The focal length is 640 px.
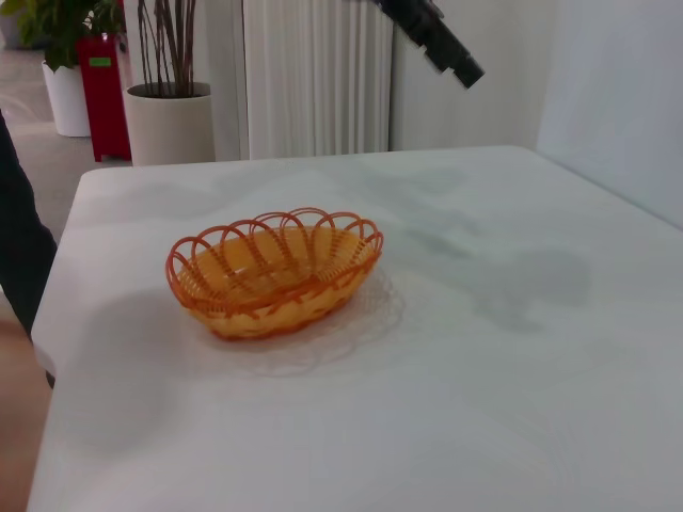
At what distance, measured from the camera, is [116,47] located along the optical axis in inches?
122.64

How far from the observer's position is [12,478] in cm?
136.6

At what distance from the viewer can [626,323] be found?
0.49 metres

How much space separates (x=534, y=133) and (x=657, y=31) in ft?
0.87

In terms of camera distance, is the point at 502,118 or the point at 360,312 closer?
the point at 360,312

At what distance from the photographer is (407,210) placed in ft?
2.26

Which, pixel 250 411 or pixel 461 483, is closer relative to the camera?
pixel 461 483

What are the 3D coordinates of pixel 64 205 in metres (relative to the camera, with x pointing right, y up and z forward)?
(-1.186, 0.217, 2.730)

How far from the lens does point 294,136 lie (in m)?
2.03

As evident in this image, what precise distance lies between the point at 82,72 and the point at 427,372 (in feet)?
10.40

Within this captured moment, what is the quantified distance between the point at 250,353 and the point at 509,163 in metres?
0.53

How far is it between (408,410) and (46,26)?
3529 mm

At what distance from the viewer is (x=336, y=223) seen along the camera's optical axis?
65.2cm

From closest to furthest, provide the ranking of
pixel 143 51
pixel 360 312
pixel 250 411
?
pixel 250 411 < pixel 360 312 < pixel 143 51

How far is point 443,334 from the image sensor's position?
0.47 m

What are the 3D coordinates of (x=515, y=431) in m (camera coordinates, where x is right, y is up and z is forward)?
(0.096, -0.100, 0.373)

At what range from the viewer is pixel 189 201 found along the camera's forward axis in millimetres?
707

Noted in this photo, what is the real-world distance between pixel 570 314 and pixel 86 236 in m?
0.44

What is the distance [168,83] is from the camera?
8.559 ft

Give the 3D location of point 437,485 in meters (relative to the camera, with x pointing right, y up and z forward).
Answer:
(0.046, -0.118, 0.334)

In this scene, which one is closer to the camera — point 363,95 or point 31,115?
point 363,95

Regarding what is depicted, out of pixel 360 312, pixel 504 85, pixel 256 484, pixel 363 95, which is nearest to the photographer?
pixel 256 484

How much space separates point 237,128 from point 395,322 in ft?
5.89
